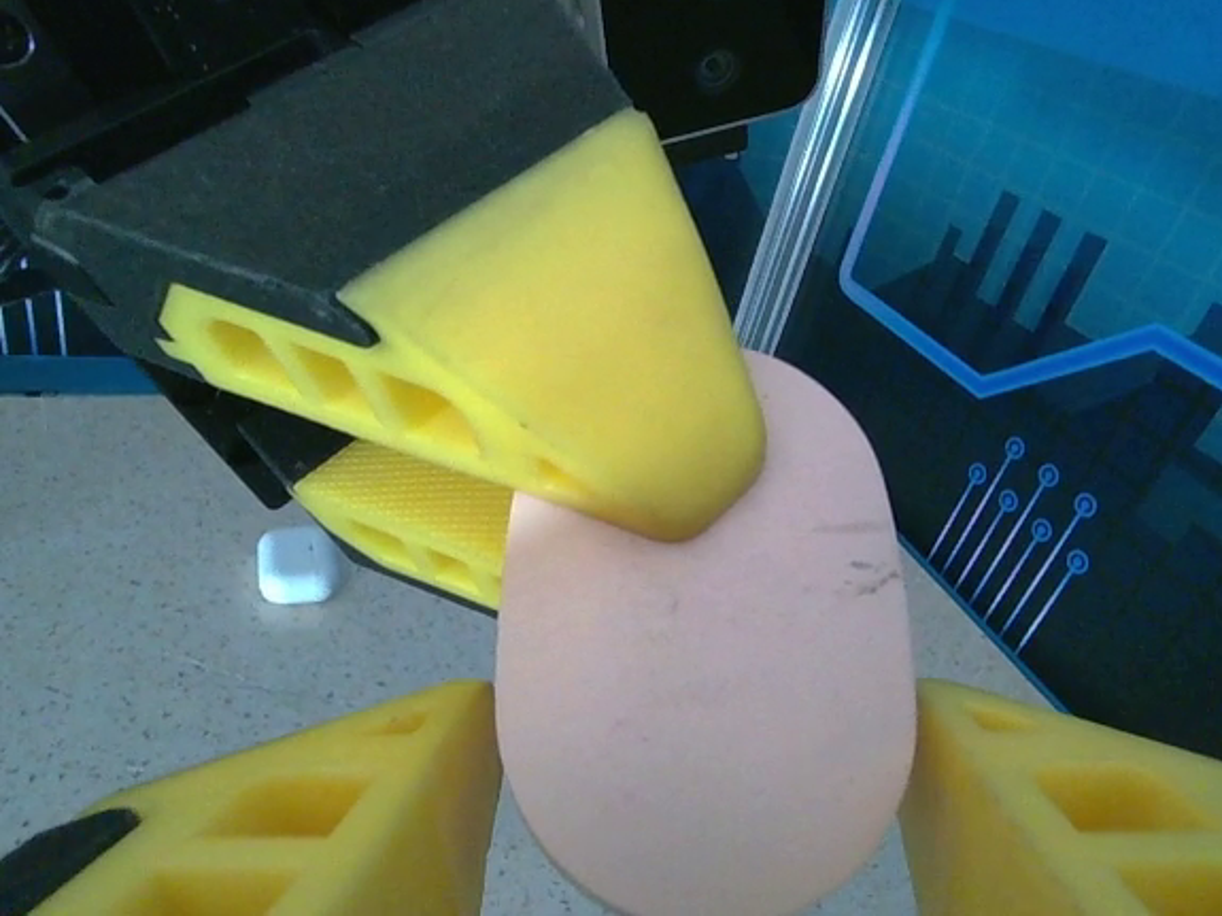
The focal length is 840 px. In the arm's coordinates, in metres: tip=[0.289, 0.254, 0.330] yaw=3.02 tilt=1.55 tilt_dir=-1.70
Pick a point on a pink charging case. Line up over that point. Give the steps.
Pink charging case: pixel (713, 596)
Spot straight below the gripper: (695, 723)
Offset right in the picture ≈ -0.004 m
Offset up in the picture ≈ -0.001 m
Picture right, in the arm's axes = (cos(yaw), sin(yaw)) = (cos(3.02), sin(3.02)) = (-0.993, 0.121)
Picture up, in the arm's axes = (-sin(yaw), cos(yaw)) = (-0.121, -0.993)
Move = offset right · picture right + offset up · picture up = -0.004 · (-0.993, 0.121) + (-0.001) · (-0.121, -0.993) = (0.004, 0.001) m
Goal = tip + move = (0.289, 0.254) + (0.004, 0.001) = (0.293, 0.255) m
Distance to move = √(0.004² + 0.001²) = 0.004 m
Lined up to begin with (within 0.02 m)? 0.004 < 0.02, so yes
